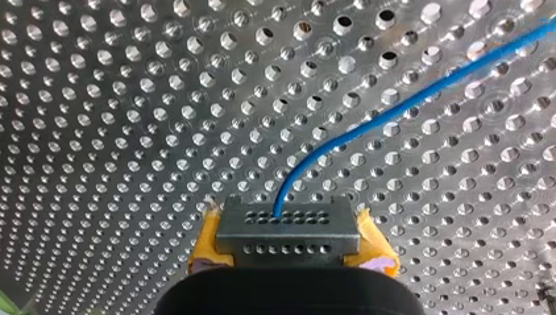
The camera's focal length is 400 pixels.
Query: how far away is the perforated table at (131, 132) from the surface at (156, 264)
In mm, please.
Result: 145 millimeters.
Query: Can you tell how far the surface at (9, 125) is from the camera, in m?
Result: 0.293 meters.
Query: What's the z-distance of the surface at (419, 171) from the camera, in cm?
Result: 23.3 centimeters.
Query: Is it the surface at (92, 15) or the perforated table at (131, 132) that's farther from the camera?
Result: The perforated table at (131, 132).
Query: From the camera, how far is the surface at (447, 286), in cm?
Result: 28.5 centimeters.
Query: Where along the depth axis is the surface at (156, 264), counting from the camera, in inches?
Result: 14.2 inches.
